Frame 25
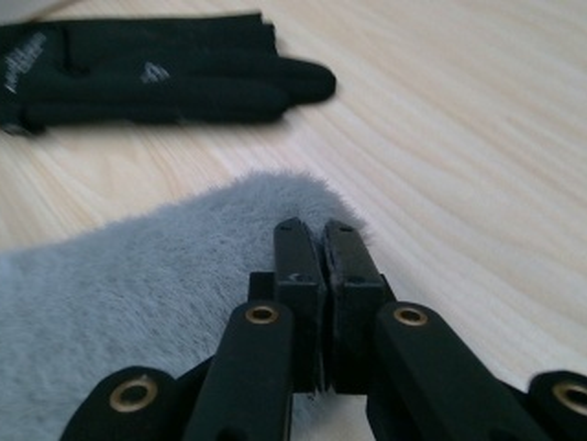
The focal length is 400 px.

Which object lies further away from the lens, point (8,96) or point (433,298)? point (8,96)
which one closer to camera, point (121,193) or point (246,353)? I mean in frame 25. point (246,353)
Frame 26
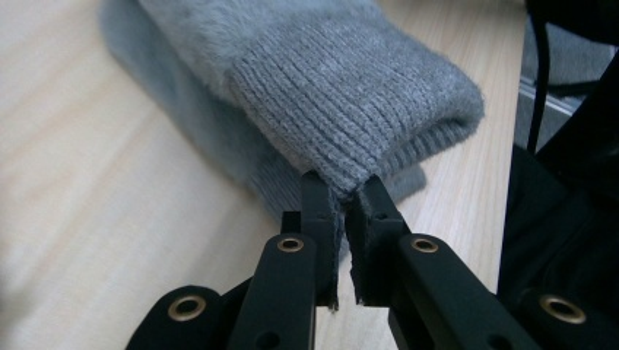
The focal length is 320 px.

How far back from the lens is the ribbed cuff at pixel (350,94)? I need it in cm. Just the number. 10.7
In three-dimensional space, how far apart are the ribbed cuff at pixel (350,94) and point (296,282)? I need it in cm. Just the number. 6.9
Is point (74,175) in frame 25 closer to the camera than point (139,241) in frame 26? no
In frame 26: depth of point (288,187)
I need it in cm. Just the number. 16.8
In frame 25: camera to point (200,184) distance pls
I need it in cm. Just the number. 20.1
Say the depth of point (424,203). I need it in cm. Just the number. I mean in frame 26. 19.4
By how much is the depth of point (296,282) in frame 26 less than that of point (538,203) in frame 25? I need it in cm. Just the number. 13.4
